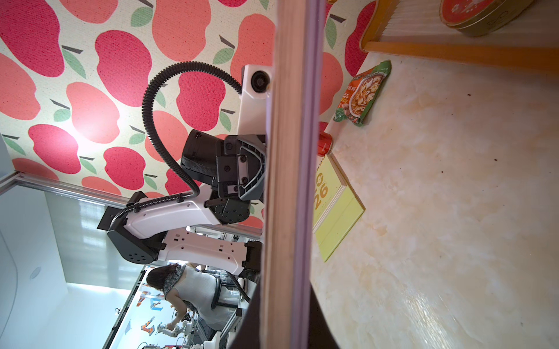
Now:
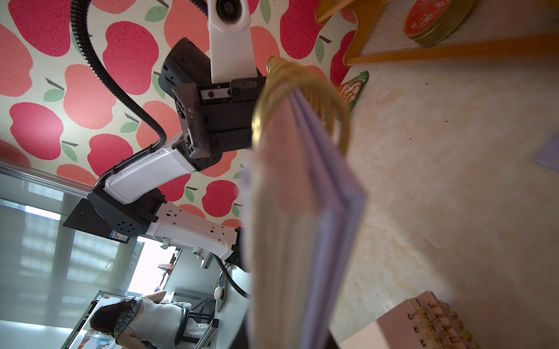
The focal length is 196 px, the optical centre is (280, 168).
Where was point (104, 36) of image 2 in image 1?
[94, 49]
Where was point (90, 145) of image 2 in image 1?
[105, 158]
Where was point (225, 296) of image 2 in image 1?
[246, 286]
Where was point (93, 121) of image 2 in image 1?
[103, 135]
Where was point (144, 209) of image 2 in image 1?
[153, 238]
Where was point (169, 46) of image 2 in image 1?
[161, 52]
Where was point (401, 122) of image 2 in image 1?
[430, 144]
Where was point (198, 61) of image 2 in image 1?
moved
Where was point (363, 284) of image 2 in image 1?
[377, 339]
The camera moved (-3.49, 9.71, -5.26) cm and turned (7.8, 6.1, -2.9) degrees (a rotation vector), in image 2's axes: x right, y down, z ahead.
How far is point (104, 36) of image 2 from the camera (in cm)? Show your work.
In image 1: (94, 49)
Lens distortion: small, but non-square pixels can throw off triangulation
Estimated depth: about 54.9 cm
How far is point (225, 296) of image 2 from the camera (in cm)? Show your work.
In image 1: (246, 286)
Lens distortion: small, but non-square pixels can throw off triangulation
Estimated depth: about 85.5 cm
